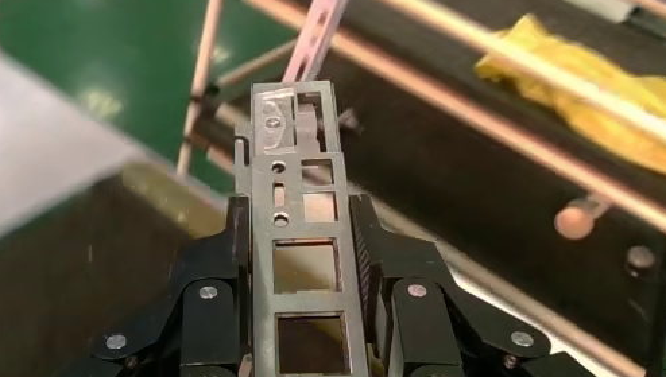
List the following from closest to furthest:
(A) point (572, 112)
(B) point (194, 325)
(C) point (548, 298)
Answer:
(B) point (194, 325) < (A) point (572, 112) < (C) point (548, 298)

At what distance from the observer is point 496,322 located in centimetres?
11.5

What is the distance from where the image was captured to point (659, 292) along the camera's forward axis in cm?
135.2

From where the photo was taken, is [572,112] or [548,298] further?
[548,298]

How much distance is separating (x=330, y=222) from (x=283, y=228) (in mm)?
13

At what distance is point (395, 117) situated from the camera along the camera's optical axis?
5.030ft

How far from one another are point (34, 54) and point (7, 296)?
53.95 inches

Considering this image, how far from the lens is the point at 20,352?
359 millimetres

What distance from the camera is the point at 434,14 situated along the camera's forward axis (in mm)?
958

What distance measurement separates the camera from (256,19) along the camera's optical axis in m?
1.873

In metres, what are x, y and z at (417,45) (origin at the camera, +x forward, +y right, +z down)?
(1.007, 0.136, -0.237)

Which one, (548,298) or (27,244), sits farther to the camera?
(548,298)

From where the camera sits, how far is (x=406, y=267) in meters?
0.130

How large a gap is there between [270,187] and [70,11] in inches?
72.03

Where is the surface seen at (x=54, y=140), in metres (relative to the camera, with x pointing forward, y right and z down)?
(0.674, -0.334, -0.058)

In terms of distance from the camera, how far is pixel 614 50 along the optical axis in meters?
1.277

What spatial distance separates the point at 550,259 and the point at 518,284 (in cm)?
15.2

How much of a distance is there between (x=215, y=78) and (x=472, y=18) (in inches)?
22.45

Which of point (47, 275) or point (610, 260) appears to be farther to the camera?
point (610, 260)

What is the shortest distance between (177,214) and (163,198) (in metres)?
0.021

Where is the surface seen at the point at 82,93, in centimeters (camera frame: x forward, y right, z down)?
(152.1, -67.2, -25.6)

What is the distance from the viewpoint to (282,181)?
0.166 metres

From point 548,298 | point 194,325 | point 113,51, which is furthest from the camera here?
point 113,51
